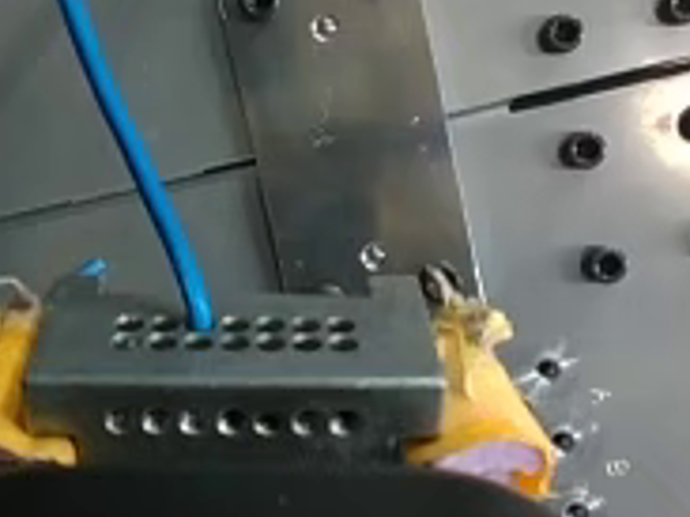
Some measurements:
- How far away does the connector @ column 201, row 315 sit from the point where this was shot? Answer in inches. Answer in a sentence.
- In this image, the depth of the connector @ column 201, row 315 is roughly 5 inches.
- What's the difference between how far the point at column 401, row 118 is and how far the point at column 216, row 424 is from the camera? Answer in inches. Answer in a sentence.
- Measured from the camera, the point at column 401, row 118 sits behind the point at column 216, row 424 by 7 inches.
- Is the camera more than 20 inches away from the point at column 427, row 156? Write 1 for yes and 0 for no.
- 0
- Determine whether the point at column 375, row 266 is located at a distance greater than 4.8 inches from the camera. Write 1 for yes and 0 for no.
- 1
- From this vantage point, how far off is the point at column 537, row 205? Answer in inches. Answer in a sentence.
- The point at column 537, row 205 is at a depth of 12 inches.
